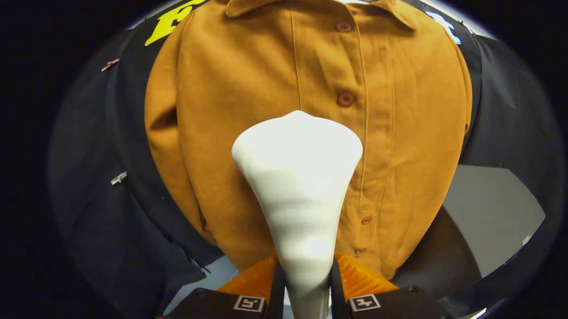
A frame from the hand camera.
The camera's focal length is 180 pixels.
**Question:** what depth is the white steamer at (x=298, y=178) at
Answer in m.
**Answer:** 0.104 m

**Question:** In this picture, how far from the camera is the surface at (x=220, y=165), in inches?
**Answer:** 7.1 in

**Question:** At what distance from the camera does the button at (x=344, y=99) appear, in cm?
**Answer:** 15.4 cm

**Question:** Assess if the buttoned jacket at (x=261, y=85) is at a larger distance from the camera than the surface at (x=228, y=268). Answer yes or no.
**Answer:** no

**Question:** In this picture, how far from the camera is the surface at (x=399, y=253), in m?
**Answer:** 0.213 m

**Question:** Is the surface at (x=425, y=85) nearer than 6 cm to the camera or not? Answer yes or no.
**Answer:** no

